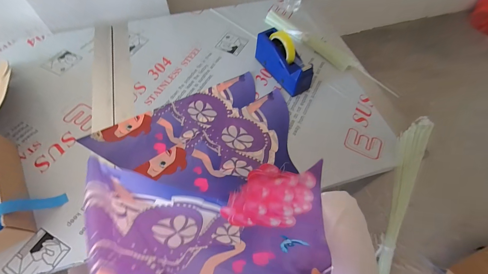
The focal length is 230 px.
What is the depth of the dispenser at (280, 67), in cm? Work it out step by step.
Opposite edges: (258, 33), (309, 88)
Physical size ≈ 22.7 cm
Size in pixels = √((309 − 258)² + (88 − 33)²) = 75 px
Distance = focal length × physical size ÷ size in pixels = 230 × 22.7 ÷ 75 = 69.6 cm
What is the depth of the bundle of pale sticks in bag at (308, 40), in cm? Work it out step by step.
Opposite edges: (268, 11), (357, 67)
Physical size ≈ 37.9 cm
Size in pixels = √((357 − 268)² + (67 − 11)²) = 105 px
Distance = focal length × physical size ÷ size in pixels = 230 × 37.9 ÷ 105 = 83.0 cm
